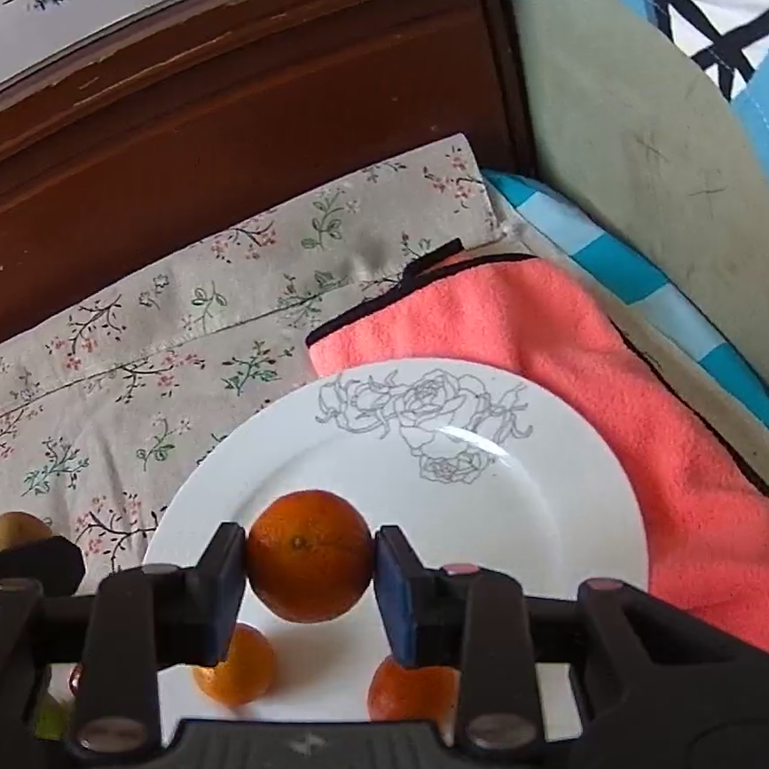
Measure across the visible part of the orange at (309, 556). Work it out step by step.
Physical size ≈ 2.8 cm
Edges: (309, 490), (309, 622)
Apparent size = 622 - 490 = 132 px
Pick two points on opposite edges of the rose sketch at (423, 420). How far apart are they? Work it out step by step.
Physical size ≈ 4.0 cm
Edges: (416, 457), (434, 369)
Apparent size = √((434 - 416)² + (457 - 369)²) = 90 px
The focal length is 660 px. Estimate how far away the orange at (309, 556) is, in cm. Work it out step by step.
Depth = focal length × physical size / apparent size = 660 × 2.8 / 132 = 14.0 cm
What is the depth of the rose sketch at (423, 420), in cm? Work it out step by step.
Depth = focal length × physical size / apparent size = 660 × 4.0 / 90 = 29.3 cm
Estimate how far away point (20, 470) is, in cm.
38.2
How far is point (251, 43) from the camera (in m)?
0.357
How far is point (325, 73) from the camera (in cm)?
38.0
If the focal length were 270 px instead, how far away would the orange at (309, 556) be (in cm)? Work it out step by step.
Depth = focal length × physical size / apparent size = 270 × 2.8 / 132 = 5.7 cm
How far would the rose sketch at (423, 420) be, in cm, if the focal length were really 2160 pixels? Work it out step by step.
Depth = focal length × physical size / apparent size = 2160 × 4.0 / 90 = 96.0 cm
